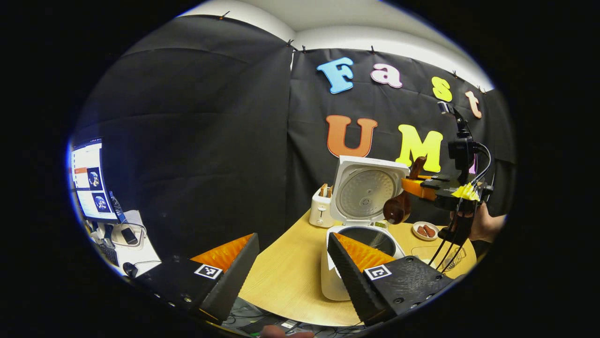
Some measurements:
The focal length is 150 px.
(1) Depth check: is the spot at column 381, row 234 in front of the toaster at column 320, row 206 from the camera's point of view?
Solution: Yes
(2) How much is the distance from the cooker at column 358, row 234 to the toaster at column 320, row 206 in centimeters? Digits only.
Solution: 25.4
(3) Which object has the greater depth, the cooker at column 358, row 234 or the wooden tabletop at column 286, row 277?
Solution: cooker
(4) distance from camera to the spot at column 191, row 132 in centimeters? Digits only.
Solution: 51.4
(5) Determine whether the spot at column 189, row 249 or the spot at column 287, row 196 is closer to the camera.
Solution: spot at column 189, row 249
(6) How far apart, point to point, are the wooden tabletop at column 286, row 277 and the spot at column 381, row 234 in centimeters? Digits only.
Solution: 34.0
